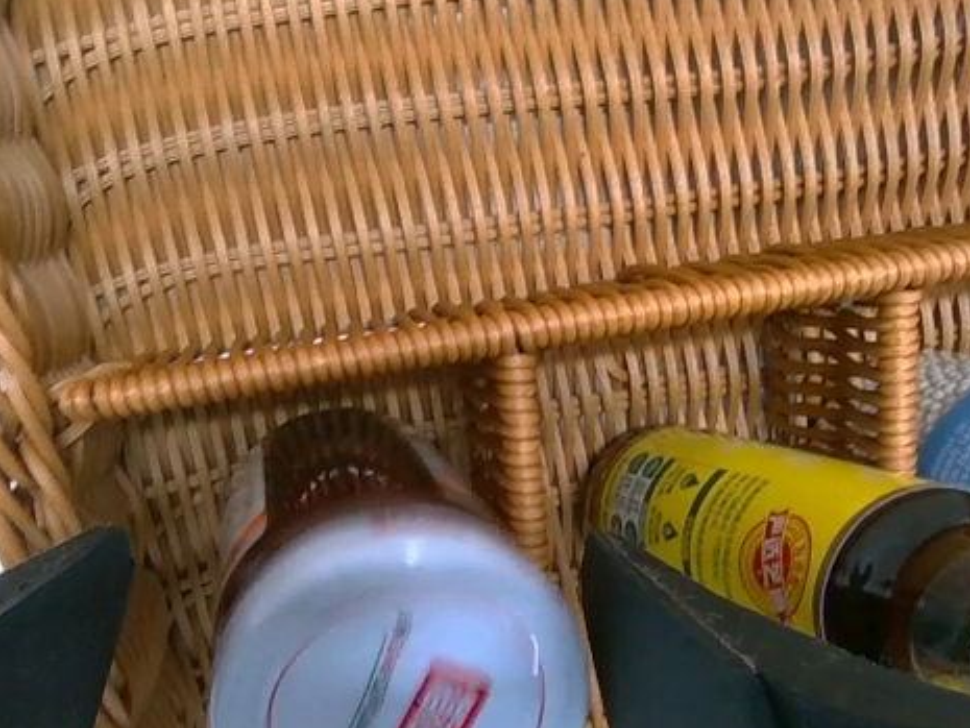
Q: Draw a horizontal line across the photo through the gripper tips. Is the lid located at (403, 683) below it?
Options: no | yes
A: yes
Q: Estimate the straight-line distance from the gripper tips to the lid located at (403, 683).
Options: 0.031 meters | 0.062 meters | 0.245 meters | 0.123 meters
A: 0.031 meters
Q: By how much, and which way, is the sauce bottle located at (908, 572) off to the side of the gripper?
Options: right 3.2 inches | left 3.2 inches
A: right 3.2 inches
